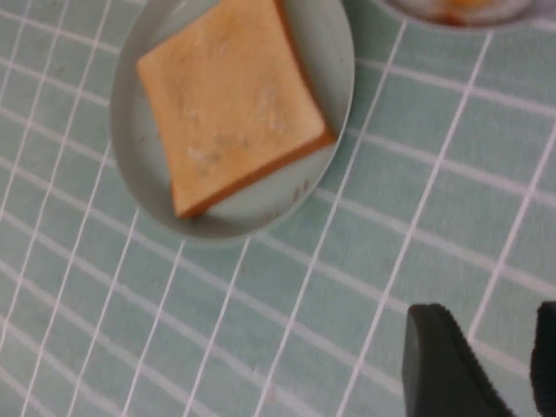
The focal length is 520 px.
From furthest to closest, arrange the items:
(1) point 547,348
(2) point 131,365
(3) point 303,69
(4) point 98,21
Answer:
(4) point 98,21 → (2) point 131,365 → (3) point 303,69 → (1) point 547,348

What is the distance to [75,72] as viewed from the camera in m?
0.44

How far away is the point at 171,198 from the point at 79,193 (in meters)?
0.10

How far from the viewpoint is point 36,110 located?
0.46 m

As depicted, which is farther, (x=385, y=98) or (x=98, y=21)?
(x=98, y=21)

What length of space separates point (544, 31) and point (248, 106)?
0.554ft

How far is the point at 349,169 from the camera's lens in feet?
1.04

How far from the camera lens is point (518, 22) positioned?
26.9cm

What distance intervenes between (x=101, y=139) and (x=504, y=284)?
31.1cm

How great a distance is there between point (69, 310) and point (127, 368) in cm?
7.3

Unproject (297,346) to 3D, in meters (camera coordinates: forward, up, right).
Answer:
(0.323, -0.085, 0.012)

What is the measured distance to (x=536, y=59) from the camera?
0.28 meters

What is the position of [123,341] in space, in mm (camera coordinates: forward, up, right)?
(389, -99, -114)

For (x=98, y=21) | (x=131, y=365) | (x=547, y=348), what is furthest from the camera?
(x=98, y=21)

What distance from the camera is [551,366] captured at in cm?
10.6

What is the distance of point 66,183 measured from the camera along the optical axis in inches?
17.06

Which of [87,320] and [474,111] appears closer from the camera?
[474,111]

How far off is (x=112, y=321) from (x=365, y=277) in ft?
0.66

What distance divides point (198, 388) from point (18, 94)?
0.31m

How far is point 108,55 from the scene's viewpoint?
1.390 ft

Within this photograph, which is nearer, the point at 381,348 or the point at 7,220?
the point at 381,348

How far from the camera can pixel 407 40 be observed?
0.31 meters

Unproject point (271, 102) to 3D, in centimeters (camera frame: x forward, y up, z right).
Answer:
(32.3, 6.5, -0.4)
